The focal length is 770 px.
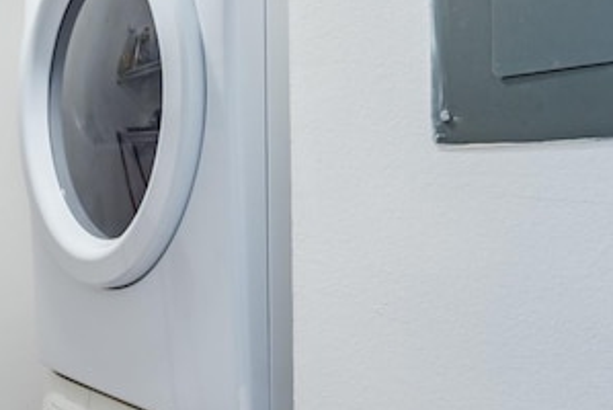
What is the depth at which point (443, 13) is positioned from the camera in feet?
2.31

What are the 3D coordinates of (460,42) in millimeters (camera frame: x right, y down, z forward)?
(137, -145, 690)

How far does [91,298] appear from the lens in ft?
4.23

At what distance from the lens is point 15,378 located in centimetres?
225

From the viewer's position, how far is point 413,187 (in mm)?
754

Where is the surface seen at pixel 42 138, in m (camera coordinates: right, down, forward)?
(-0.48, -0.12, 1.38)

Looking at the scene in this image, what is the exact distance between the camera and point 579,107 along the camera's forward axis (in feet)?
1.99

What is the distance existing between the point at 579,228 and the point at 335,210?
291 millimetres

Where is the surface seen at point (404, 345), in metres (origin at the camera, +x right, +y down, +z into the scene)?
(0.10, 0.14, 0.77)

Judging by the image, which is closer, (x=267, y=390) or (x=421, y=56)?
(x=421, y=56)

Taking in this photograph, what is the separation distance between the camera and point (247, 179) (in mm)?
1020

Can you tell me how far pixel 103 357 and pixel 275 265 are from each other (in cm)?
41

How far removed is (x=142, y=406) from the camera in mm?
1193

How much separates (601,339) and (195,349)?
2.01 feet

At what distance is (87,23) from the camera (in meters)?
1.35

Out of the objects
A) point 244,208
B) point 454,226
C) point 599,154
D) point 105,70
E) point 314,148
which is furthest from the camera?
point 105,70

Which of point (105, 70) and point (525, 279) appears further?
point (105, 70)

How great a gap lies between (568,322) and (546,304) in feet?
0.08

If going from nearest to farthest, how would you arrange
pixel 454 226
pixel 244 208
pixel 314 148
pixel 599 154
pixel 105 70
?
pixel 599 154 < pixel 454 226 < pixel 314 148 < pixel 244 208 < pixel 105 70

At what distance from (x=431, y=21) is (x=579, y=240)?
245 mm

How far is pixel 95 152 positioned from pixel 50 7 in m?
0.27

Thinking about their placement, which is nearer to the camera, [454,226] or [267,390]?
[454,226]

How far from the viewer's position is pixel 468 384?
2.32 ft
